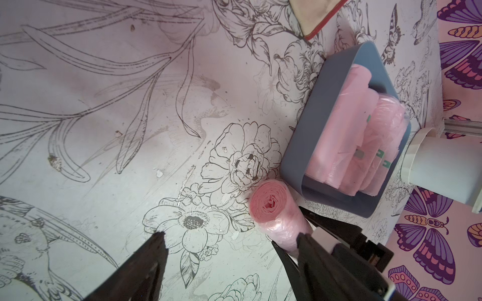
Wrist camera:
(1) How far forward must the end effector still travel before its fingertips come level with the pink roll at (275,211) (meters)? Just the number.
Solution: 0.070
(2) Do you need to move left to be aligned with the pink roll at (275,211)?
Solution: Nope
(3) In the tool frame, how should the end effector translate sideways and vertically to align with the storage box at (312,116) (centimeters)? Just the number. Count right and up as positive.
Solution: (9.6, 2.7)
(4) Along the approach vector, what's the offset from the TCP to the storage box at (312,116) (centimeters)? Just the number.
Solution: 13.8
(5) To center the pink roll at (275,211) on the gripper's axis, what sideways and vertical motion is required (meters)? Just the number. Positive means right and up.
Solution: (0.044, -0.050)
